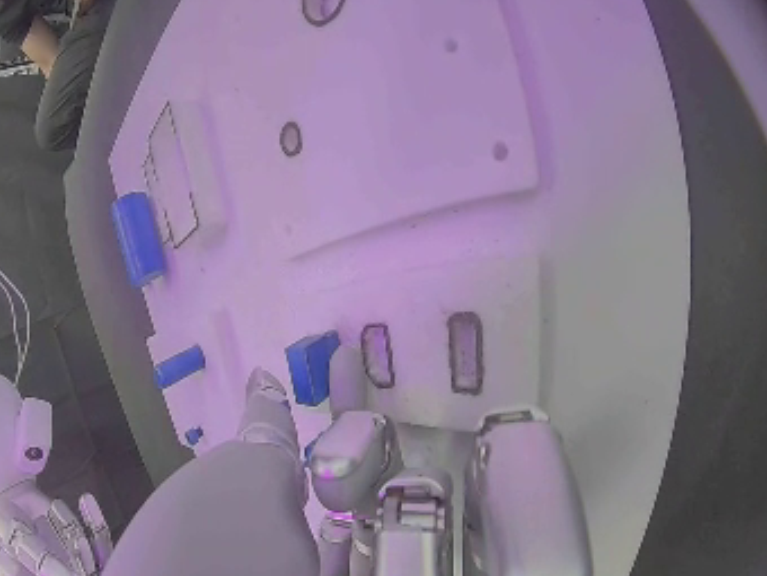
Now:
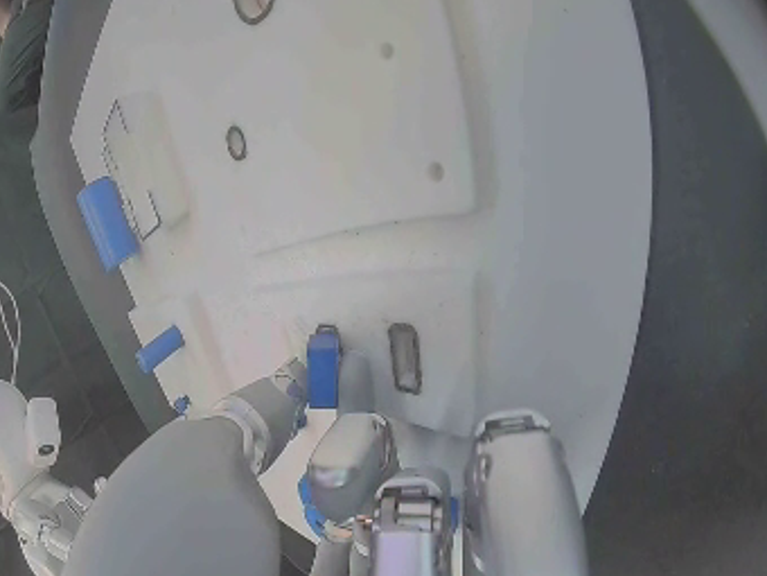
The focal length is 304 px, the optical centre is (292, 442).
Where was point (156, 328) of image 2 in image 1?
[176, 347]
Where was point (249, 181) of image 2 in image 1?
[300, 178]
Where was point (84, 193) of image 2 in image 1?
[118, 202]
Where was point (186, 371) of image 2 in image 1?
[202, 397]
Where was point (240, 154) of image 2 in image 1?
[293, 150]
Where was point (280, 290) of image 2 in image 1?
[323, 294]
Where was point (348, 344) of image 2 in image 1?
[400, 343]
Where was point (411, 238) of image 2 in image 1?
[470, 226]
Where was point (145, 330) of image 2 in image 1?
[163, 351]
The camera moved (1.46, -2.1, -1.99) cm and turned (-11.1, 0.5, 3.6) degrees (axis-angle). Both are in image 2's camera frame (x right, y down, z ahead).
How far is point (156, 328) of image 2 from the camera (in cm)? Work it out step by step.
Same point in image 1: (176, 347)
Lens distortion: too large to triangulate
Estimated depth ≈ 25.7 cm
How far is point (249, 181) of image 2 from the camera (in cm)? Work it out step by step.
Same point in image 1: (300, 178)
Lens distortion: too large to triangulate
Estimated depth ≈ 11.2 cm
